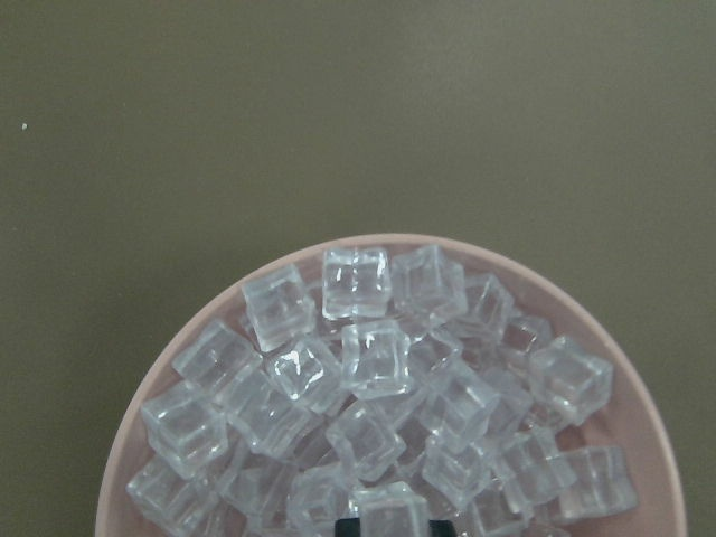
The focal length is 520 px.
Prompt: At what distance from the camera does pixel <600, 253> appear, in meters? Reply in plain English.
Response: From the viewpoint of this photo, pixel <600, 253> is 0.312m away.

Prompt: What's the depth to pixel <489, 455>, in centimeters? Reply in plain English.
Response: Relative to the camera, pixel <489, 455> sits at a depth of 22.5cm.

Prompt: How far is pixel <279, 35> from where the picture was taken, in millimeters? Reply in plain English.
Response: In this image, the depth of pixel <279, 35> is roughly 331mm.

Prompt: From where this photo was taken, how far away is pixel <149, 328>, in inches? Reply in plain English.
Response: From where the picture was taken, pixel <149, 328> is about 11.5in away.

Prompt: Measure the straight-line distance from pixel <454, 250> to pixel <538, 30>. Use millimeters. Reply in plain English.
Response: Measured in 3D, the distance from pixel <454, 250> to pixel <538, 30> is 199mm.

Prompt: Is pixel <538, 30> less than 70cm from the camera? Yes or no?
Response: Yes

